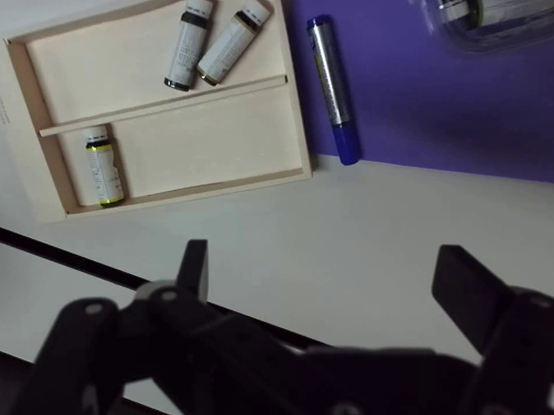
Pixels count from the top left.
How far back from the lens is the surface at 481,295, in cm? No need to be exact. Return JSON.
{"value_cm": 14}

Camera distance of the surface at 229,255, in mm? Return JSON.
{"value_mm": 441}

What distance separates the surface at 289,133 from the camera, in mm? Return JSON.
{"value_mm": 393}

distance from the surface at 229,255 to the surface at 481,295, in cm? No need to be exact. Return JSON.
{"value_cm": 33}

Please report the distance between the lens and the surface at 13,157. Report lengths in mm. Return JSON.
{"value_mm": 405}

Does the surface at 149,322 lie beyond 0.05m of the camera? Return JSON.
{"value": true}

